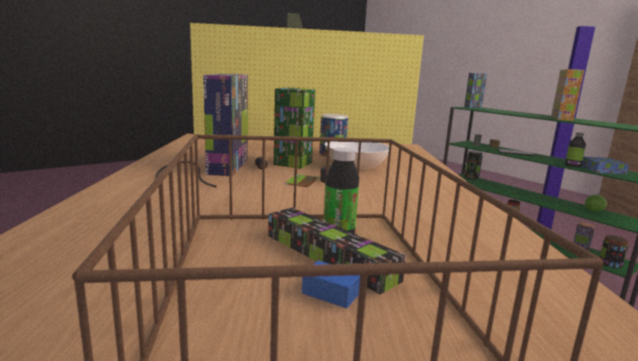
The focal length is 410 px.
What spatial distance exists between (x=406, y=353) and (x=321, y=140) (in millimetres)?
345

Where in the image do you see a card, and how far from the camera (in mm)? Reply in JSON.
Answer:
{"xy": [302, 180], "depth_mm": 860}

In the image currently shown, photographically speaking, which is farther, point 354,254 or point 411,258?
point 411,258

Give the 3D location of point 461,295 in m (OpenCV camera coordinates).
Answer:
(0.157, 0.127, 0.449)

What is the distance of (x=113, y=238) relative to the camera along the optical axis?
0.24m

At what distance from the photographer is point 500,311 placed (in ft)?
1.39

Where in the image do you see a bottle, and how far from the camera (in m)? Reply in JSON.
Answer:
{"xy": [341, 190], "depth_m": 0.557}

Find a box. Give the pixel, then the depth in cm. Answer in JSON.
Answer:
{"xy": [225, 121], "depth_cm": 83.7}

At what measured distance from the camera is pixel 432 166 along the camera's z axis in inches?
18.73

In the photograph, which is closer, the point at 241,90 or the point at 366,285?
the point at 366,285

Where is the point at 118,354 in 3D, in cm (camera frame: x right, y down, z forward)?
(-13.1, 11.4, 26.6)

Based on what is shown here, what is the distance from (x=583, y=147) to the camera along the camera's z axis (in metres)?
1.70

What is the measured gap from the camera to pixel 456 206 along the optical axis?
1.396ft

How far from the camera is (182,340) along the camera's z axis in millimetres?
219

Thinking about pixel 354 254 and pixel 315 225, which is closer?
pixel 354 254

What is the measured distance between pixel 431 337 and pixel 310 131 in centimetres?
67.3

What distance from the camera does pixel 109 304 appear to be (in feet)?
1.32

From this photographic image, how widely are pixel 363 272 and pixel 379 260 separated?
0.748 ft

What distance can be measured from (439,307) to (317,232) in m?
0.28

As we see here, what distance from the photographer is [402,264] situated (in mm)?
227
